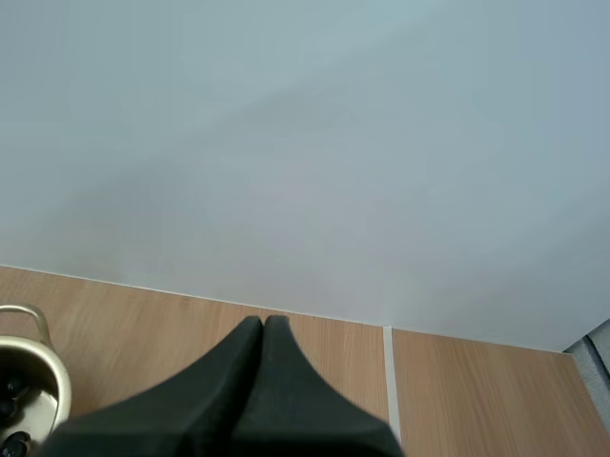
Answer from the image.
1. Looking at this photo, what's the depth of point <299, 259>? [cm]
The camera is 42.7 centimeters from point <299, 259>.
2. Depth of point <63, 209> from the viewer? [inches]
It's roughly 15.8 inches from the lens.
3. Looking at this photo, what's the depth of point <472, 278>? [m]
The camera is 0.425 meters from point <472, 278>.
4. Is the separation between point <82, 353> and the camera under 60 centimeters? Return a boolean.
true
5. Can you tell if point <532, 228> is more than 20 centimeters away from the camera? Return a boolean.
true
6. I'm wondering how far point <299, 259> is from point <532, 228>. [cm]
Around 24.3 centimeters.
